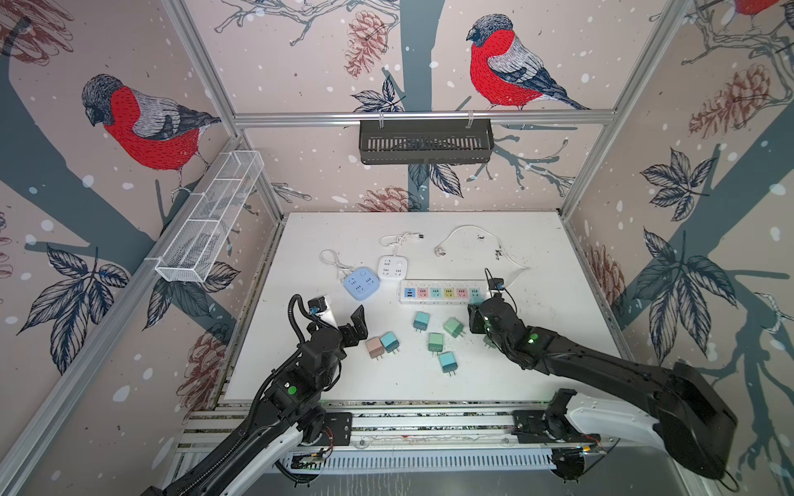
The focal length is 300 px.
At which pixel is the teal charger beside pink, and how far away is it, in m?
(390, 342), 0.871 m
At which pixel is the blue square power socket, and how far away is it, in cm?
(362, 282), 100.1 cm
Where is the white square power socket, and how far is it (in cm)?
(390, 266), 103.9 cm
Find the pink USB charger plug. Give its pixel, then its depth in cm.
(375, 348), 86.4 cm
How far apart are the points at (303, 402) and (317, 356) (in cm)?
9.1
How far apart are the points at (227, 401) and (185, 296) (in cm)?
30.8
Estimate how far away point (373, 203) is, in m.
1.25
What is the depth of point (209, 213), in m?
0.80
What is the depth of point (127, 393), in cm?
61.3
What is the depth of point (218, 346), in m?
0.90
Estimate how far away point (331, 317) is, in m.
0.69
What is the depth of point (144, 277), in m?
0.62
